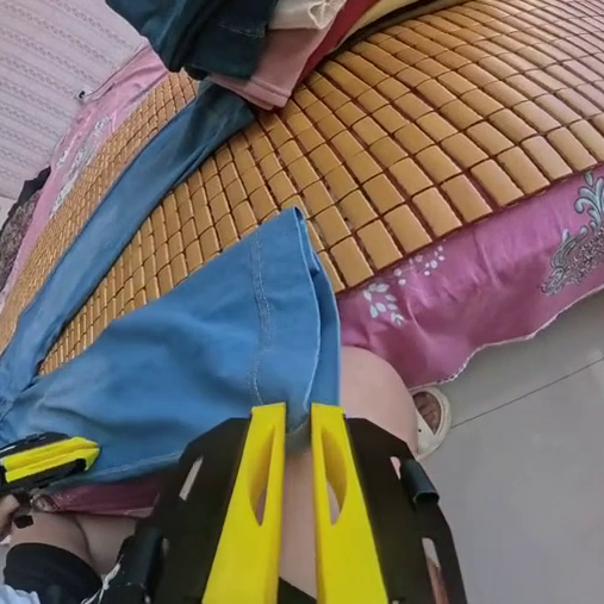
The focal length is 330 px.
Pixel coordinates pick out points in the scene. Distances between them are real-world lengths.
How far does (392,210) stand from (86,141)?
4.009 feet

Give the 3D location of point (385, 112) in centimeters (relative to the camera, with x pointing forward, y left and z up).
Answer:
(28.8, -7.4, 17.7)

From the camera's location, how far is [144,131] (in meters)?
0.618

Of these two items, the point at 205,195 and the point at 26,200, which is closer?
the point at 205,195

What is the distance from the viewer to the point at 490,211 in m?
0.207

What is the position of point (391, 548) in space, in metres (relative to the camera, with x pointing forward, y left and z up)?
(0.056, -0.020, -0.051)

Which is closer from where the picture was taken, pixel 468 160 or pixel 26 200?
pixel 468 160

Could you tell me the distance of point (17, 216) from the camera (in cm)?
114.2

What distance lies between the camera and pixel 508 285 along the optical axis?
244 millimetres

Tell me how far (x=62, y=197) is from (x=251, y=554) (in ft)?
3.864

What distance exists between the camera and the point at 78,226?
653 millimetres

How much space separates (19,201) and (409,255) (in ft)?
6.116

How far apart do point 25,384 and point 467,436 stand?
0.906m

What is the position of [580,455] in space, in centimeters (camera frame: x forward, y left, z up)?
(44.8, -52.7, -23.7)

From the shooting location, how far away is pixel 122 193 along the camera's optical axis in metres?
0.545

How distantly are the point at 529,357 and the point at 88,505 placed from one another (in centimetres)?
88.2

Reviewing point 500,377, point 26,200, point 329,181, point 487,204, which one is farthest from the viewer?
point 26,200

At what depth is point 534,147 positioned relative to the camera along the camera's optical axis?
0.203m

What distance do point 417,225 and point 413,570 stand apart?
21.5 cm

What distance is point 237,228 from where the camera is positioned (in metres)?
0.327

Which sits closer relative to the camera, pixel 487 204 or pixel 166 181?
pixel 487 204

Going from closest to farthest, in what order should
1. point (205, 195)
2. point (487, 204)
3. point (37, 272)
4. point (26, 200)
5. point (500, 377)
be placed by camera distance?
point (487, 204) → point (205, 195) → point (500, 377) → point (37, 272) → point (26, 200)

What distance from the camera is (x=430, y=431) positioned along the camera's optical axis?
1.891 feet
